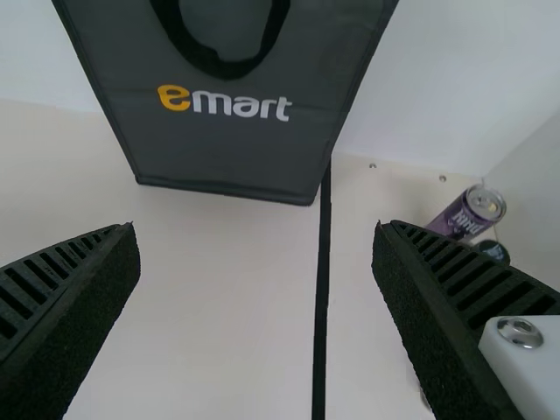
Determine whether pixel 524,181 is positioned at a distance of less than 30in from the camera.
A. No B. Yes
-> B
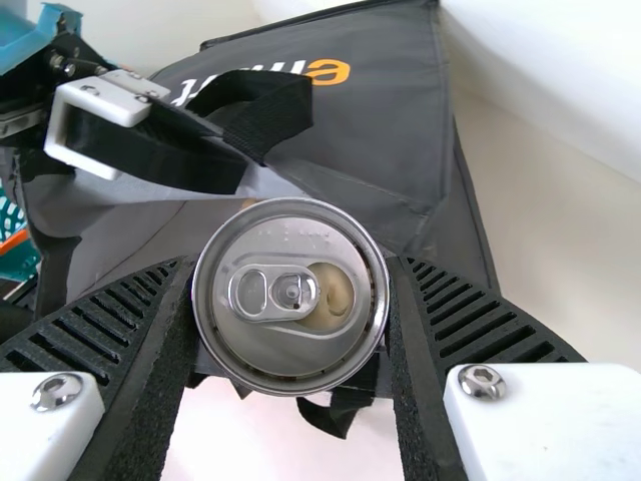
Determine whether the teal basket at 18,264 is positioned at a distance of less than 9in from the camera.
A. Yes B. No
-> B
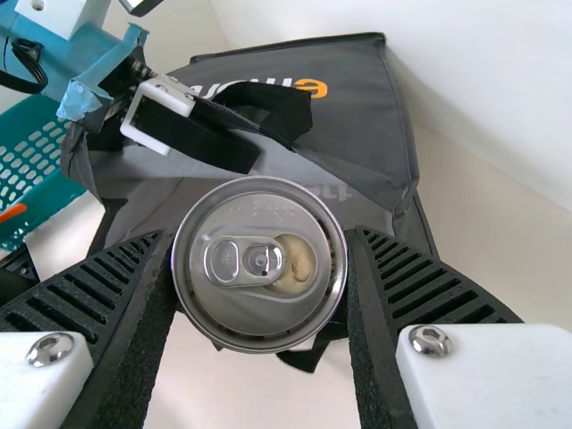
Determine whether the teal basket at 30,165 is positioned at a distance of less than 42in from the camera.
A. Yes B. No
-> A
